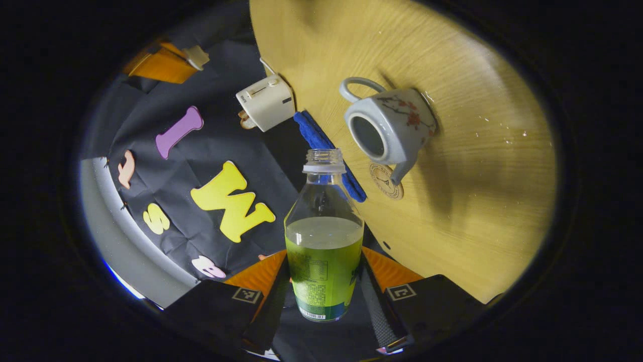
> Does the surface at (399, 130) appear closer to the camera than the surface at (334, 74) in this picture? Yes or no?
Yes.
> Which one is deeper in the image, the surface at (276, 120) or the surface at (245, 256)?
The surface at (245, 256).
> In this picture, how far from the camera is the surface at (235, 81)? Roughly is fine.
Approximately 0.46 metres.
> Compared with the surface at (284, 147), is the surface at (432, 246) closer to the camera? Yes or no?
Yes.
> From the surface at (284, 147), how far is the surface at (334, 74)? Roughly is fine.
Approximately 0.40 metres.
